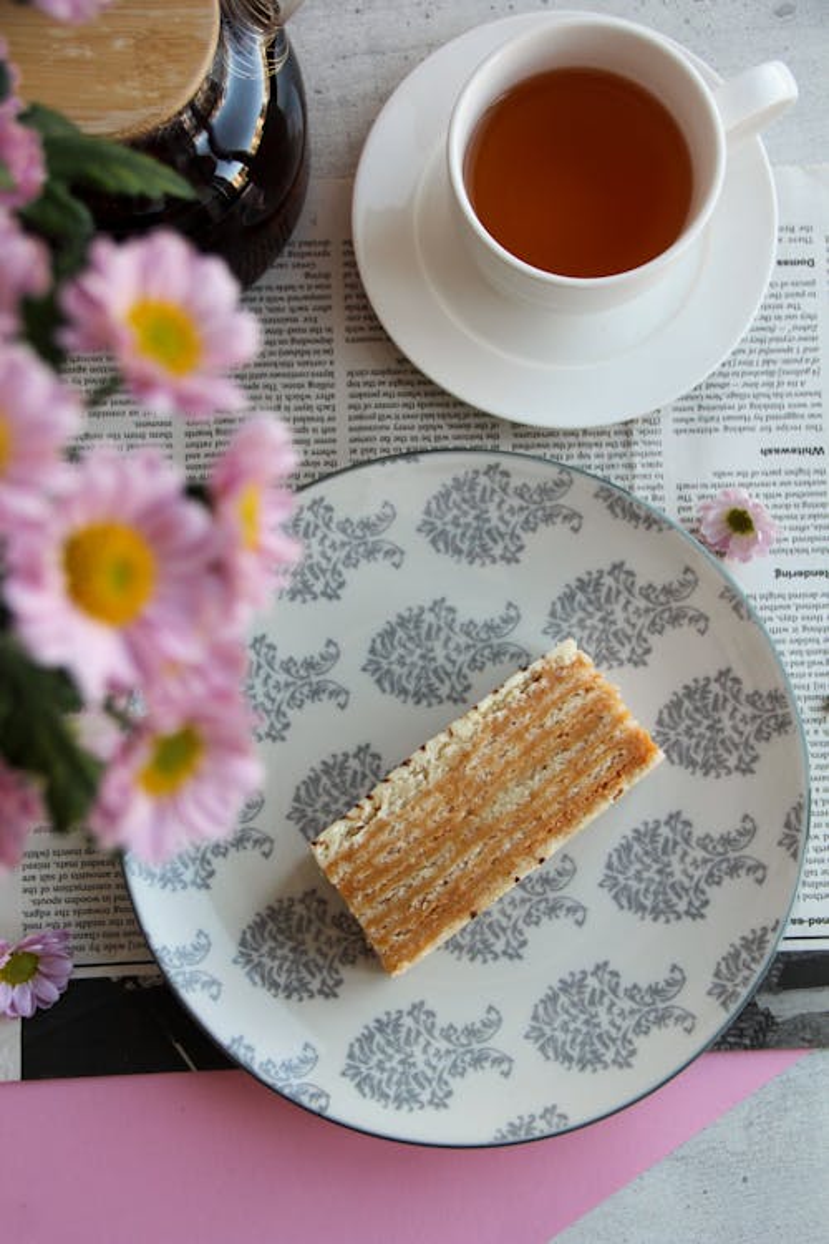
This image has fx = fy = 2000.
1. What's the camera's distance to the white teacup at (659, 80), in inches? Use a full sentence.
The distance from the camera to the white teacup at (659, 80) is 24.2 in.
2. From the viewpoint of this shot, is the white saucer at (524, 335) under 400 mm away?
No.
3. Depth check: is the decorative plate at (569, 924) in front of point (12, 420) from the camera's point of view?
No.
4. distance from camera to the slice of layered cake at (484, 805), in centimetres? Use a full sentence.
The depth of the slice of layered cake at (484, 805) is 62.5 cm.
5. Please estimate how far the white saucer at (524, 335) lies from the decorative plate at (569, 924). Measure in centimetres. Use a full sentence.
As the crow flies, the white saucer at (524, 335) to the decorative plate at (569, 924) is 18.9 cm.
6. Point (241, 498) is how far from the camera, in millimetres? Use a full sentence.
In camera coordinates, point (241, 498) has a depth of 422 mm.
